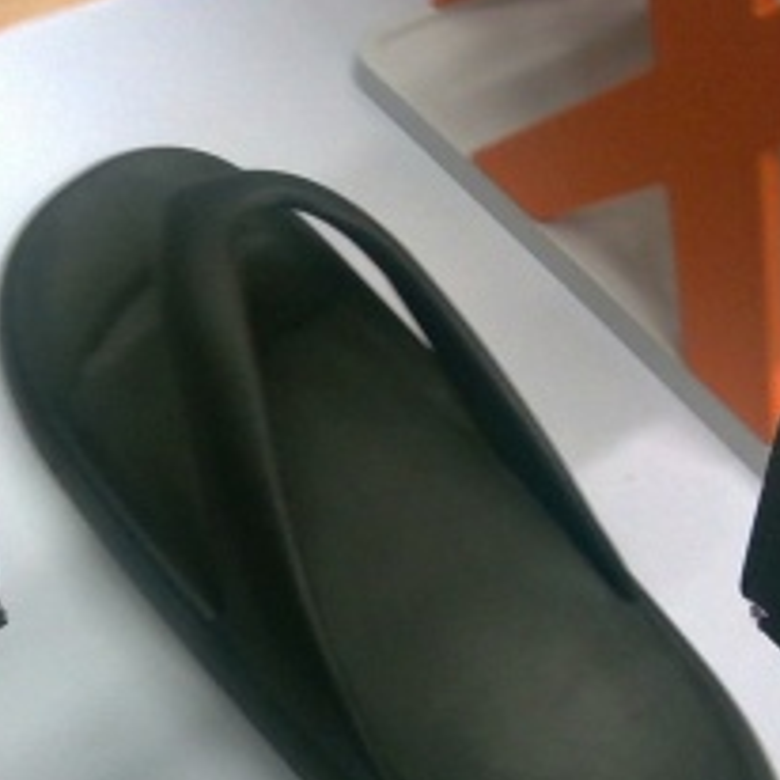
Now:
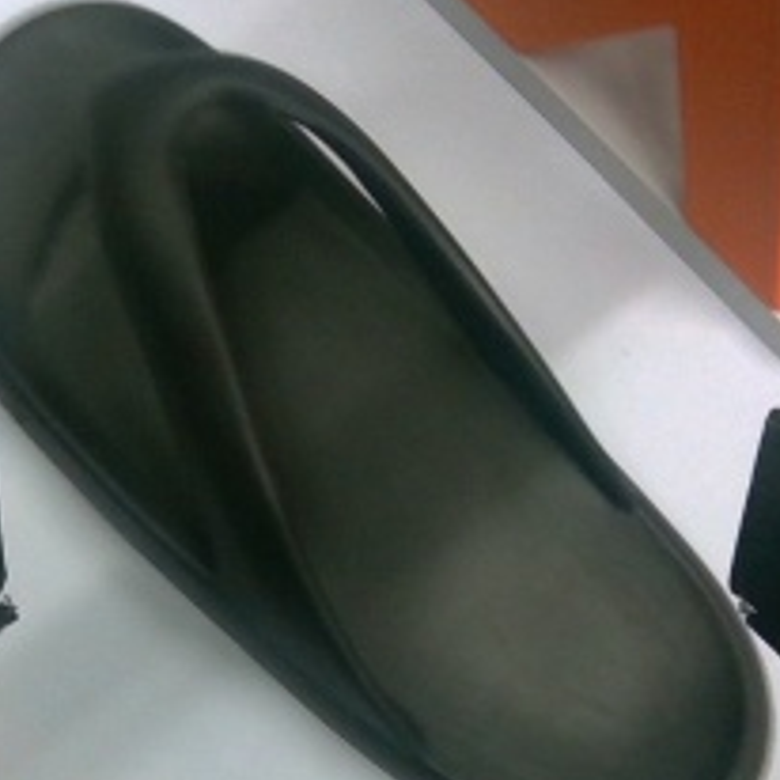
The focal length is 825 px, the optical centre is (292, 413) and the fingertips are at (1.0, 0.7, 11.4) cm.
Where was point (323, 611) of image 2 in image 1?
[325, 649]
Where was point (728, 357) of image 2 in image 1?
[728, 491]
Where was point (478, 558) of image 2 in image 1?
[487, 640]
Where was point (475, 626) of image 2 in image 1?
[480, 707]
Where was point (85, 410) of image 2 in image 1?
[120, 462]
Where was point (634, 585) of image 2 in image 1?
[639, 675]
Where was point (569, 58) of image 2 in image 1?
[579, 226]
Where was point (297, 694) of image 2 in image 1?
[293, 766]
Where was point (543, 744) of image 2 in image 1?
out of view
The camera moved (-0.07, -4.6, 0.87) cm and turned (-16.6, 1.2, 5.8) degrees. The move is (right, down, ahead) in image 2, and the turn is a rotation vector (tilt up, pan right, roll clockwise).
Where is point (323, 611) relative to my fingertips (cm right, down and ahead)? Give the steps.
In image 1: (325, 649)
Lens distortion: small
Without the rotation = (325, 649) rotated by (16.6, -1.2, -5.8) degrees = (318, 401)
Shift in y = 401 - 611 = -210 px
Pixels from centre = 401 - 413 = -12 px
Depth = (focal length * move down - pixels from centre * move ahead) / shift = (825 * (-4.6) - (-12) * 0.87) / (-210) = (-3795 - (-10.44)) / (-210) = -3784.56 / (-210) = 18.0 cm
Right of the camera = (x - centre x) * depth / focal length = (323 - 292) * 18.0 / 825 = 0.7 cm
Down from the camera = (y - centre y) * depth / focal length = (611 - 413) * 18.0 / 825 = 4.3 cm
Offset = (right, down, depth) - fingertips = (0.7, 4.3, 18.0) - (1.0, 0.7, 11.4) = (-0.3, 3.6, 6.6) cm
Between the fingers? no
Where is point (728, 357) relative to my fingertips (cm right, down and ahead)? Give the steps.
In image 1: (728, 491)
Lens distortion: small
Without the rotation = (728, 491) rotated by (16.6, -1.2, -5.8) degrees = (709, 206)
Shift in y = 206 - 357 = -151 px
Pixels from centre = 206 - 413 = -207 px
Depth = (focal length * move down - pixels from centre * move ahead) / shift = (825 * (-4.6) - (-207) * 0.87) / (-151) = (-3795 - (-180.09)) / (-151) = -3614.91 / (-151) = 23.9 cm
Right of the camera ≈ 12.8 cm
Down from the camera ≈ -1.6 cm
Offset = (right, down, depth) - fingertips = (12.8, -1.6, 23.9) - (1.0, 0.7, 11.4) = (11.8, -2.3, 12.5) cm
Between the fingers? no
